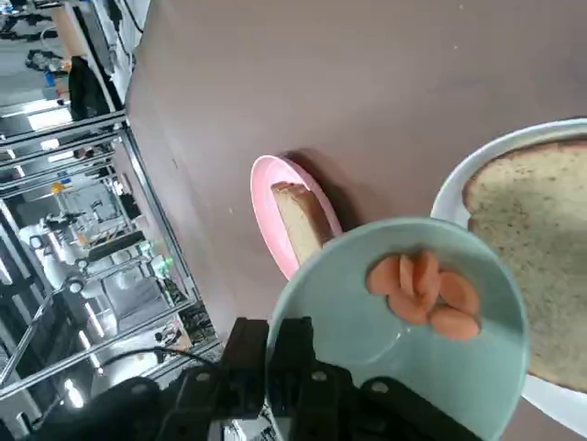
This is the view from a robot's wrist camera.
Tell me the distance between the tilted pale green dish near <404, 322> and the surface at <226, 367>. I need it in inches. About 4.2 in.
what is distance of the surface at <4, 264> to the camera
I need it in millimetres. About 3997 mm.
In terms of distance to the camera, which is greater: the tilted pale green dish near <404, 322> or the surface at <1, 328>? The surface at <1, 328>.
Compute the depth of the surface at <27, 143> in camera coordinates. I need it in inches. About 53.2 in.
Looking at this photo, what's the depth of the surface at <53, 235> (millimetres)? About 2815 mm.
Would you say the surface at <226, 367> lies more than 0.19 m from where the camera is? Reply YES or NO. NO.
